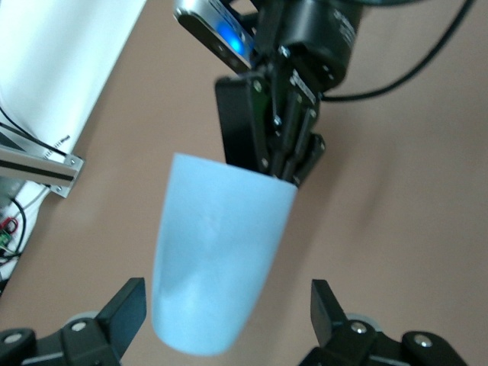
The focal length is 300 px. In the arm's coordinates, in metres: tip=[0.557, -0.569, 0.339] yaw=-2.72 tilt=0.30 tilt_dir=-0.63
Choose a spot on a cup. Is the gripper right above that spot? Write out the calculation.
Cup: pixel (217, 259)
Where the gripper would land: (231, 294)
Offset right in the picture ~ -0.006 m
Offset up in the picture ~ 0.021 m
Picture right, in the arm's axes = (cos(yaw), sin(yaw)) = (cos(-2.72), sin(-2.72)) = (-0.912, -0.409)
Picture up, in the arm's axes = (-sin(yaw), cos(yaw)) = (0.409, -0.912)
Move = offset right * picture right + offset up * picture up = -0.006 * (-0.912, -0.409) + 0.021 * (0.409, -0.912) = (0.014, -0.017) m
Target = tip + move = (0.557, -0.569) + (0.014, -0.017) = (0.571, -0.586) m
Length of the move = sqrt(0.014**2 + (-0.017)**2) = 0.022 m
Lined up (within 0.02 m)? 0.022 >= 0.02, so no
